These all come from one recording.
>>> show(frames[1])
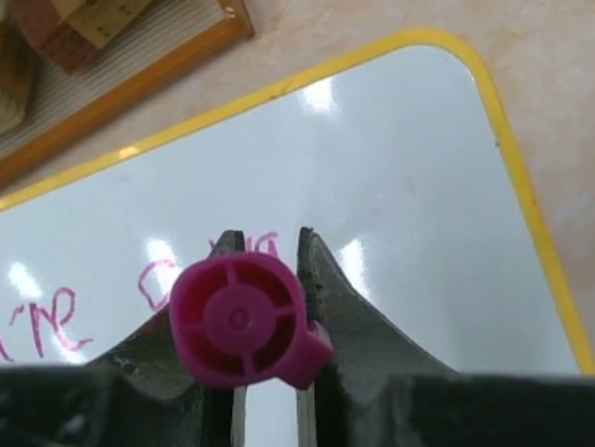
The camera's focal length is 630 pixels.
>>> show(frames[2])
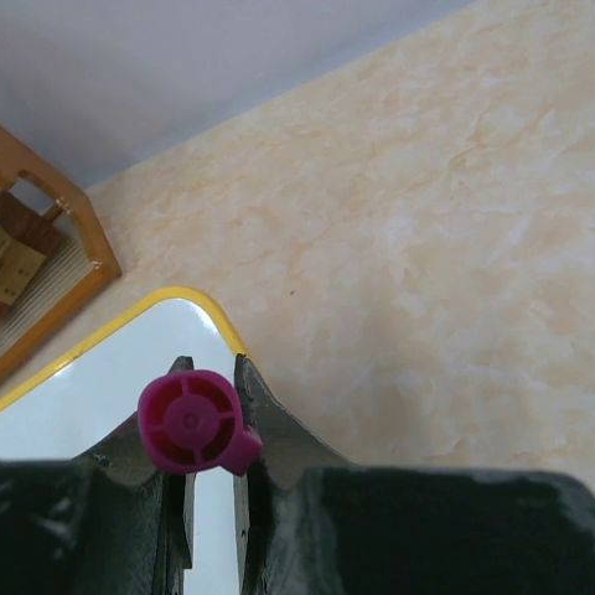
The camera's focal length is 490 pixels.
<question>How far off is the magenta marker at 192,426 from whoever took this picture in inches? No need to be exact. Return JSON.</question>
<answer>{"answer_in": 3}</answer>
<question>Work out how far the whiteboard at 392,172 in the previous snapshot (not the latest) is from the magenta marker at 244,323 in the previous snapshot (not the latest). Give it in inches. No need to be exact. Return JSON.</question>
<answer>{"answer_in": 6}</answer>
